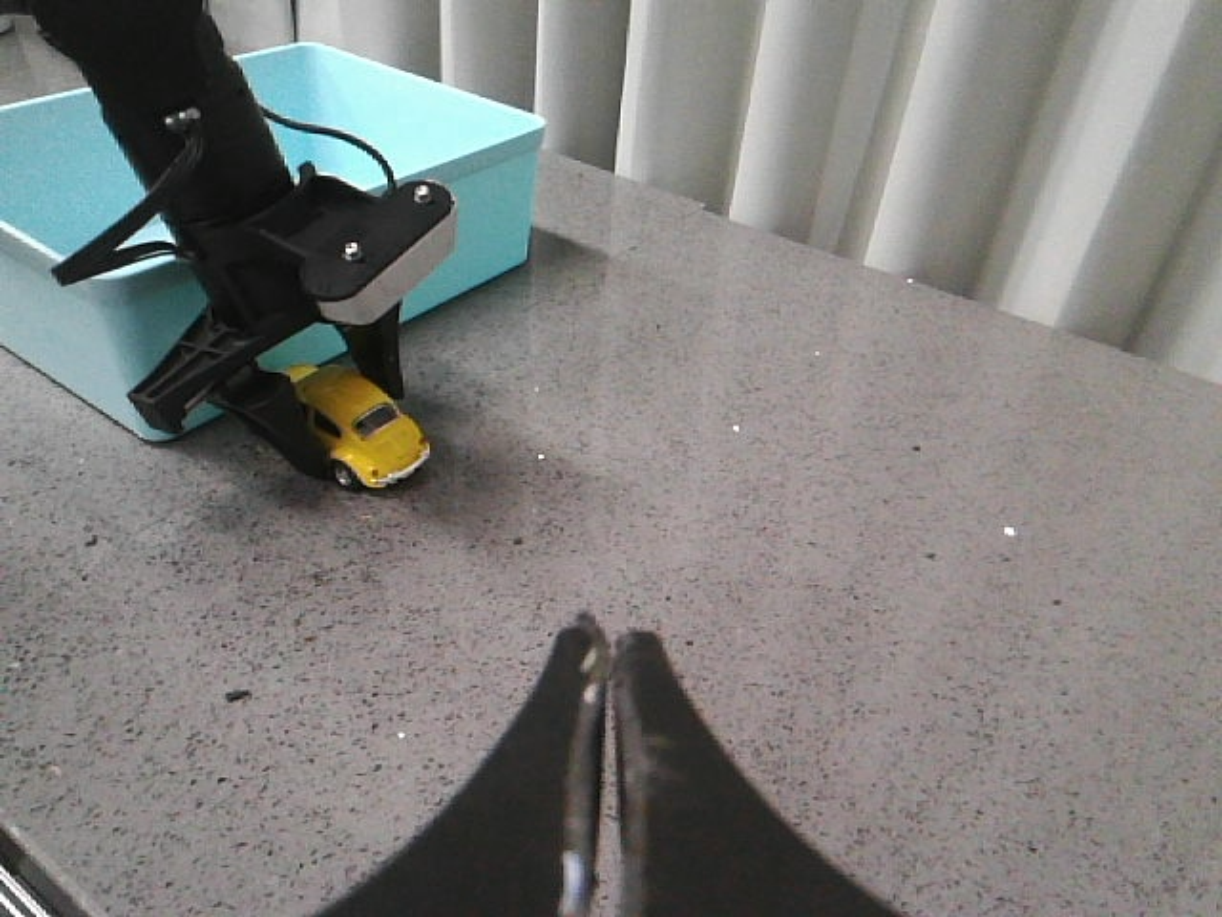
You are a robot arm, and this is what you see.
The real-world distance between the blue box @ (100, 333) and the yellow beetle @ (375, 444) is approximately 13 cm.
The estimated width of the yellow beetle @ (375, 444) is 4 cm.
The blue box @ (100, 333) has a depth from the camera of 44 cm.
